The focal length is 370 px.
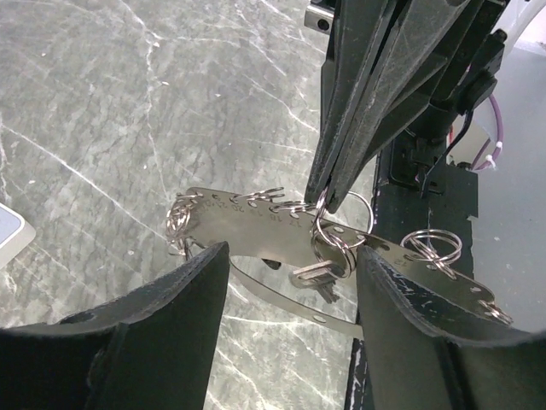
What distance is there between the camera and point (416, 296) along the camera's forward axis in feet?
0.287

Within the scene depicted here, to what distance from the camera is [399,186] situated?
420 millimetres

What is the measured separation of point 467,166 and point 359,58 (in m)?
0.390

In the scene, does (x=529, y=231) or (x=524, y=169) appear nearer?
(x=529, y=231)

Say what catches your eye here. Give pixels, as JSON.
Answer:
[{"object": "small flat silver key", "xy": [317, 274]}, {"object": "keyring", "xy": [246, 209]}, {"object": "small silvery wire split ring", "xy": [346, 213]}]

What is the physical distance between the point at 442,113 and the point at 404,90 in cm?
31.1

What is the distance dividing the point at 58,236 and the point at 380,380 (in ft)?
1.173

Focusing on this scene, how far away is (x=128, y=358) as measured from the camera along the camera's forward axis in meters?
0.065

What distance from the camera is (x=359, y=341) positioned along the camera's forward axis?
1.095 ft

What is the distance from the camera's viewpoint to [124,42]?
0.507 meters

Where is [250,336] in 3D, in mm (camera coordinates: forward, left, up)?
(331, 19, -118)

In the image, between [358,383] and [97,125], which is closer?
[358,383]

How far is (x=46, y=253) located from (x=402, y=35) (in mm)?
362

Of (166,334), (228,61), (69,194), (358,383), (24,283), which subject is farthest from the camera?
(228,61)

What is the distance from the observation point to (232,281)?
355 mm

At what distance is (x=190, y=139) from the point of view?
43.4cm

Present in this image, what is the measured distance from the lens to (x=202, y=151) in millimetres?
428

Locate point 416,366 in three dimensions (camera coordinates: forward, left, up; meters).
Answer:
(0.062, -0.025, -0.028)
